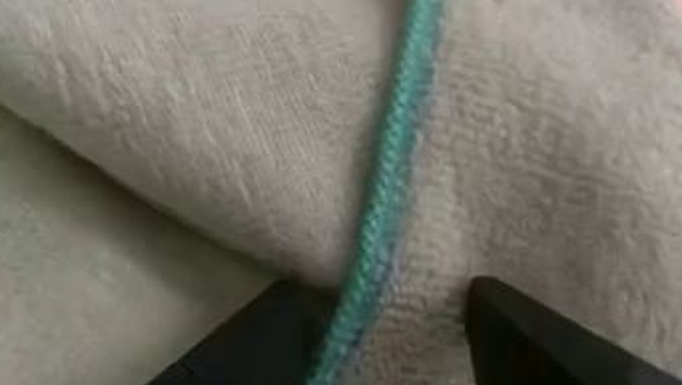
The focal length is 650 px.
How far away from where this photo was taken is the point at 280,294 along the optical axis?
0.319ft

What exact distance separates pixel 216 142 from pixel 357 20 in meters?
0.039

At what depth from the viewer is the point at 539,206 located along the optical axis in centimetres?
11.5

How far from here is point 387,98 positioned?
118 millimetres

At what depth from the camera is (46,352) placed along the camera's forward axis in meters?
0.101

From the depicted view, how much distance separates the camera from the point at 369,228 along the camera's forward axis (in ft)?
0.355

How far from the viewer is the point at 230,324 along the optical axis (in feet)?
0.280

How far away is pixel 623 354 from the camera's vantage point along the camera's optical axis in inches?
2.98

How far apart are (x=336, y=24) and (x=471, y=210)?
43 mm

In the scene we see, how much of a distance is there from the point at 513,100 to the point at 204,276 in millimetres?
63

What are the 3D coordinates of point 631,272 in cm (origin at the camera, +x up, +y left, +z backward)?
(-1.4, -5.0, -11.2)

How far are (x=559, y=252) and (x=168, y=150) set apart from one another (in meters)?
0.069

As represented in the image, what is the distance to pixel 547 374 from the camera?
75 mm

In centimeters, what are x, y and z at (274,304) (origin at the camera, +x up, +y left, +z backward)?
(-1.6, 1.0, -9.3)

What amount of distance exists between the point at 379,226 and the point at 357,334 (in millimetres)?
18

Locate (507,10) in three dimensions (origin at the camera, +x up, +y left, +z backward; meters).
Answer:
(0.035, -0.032, -0.126)

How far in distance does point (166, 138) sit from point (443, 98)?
0.050 meters

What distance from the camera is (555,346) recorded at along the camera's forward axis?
78 mm
